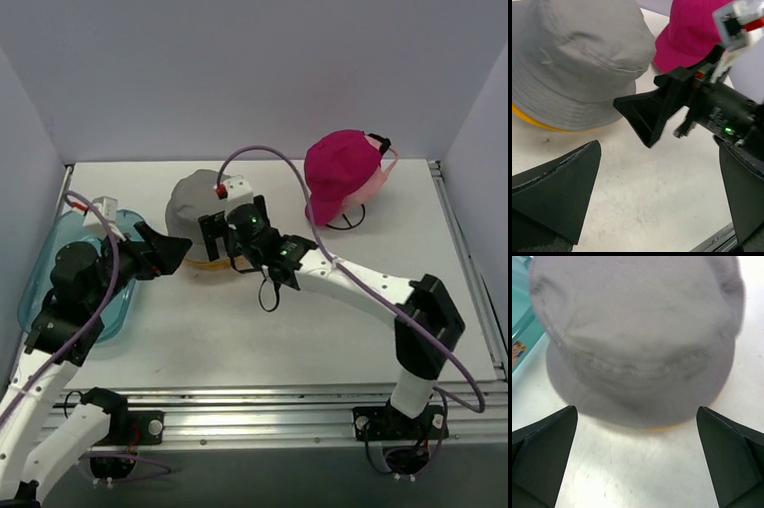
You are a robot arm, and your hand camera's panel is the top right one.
how much further does the gripper need to advance to be level with the yellow bucket hat near 520,113
Use cm.
10.7 cm.
left/right distance from the fingertips to the yellow bucket hat near 520,113
Use cm.
Left by 19.4 cm.
